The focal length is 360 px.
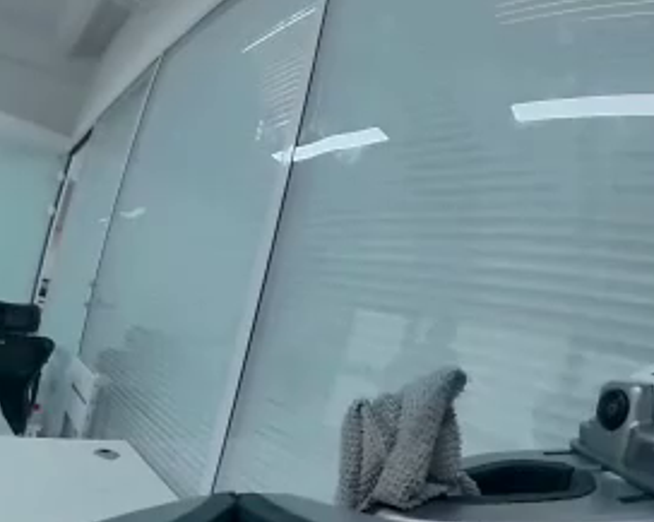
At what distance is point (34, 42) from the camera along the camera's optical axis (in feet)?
8.385

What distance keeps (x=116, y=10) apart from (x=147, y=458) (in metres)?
3.494

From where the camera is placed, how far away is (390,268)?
57.9 centimetres

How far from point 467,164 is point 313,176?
0.299 metres

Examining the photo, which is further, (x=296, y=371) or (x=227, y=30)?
(x=227, y=30)

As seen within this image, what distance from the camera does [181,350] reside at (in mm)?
833

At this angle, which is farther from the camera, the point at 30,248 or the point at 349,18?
the point at 30,248

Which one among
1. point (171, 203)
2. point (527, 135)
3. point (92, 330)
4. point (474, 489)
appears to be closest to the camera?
point (474, 489)

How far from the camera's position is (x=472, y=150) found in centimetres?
55.7

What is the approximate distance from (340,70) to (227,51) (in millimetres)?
614

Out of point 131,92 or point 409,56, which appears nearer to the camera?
point 409,56

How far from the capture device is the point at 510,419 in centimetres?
41.4

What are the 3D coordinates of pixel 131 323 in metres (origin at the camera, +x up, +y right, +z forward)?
(-0.194, -0.630, 1.049)

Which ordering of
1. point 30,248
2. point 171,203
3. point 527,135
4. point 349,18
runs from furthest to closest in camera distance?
point 30,248
point 171,203
point 349,18
point 527,135

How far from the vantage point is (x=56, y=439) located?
2.224 ft

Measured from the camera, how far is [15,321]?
3.437ft

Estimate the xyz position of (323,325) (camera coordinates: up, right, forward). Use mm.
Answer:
(-109, -4, 616)

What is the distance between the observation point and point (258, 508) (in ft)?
0.280

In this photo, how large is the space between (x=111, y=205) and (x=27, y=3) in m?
2.646

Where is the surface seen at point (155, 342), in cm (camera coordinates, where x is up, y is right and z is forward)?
(-22.5, -47.8, 92.3)

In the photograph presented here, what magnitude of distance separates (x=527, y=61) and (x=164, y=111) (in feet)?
4.349

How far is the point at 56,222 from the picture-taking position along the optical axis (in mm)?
2746

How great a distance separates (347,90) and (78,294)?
1540 mm
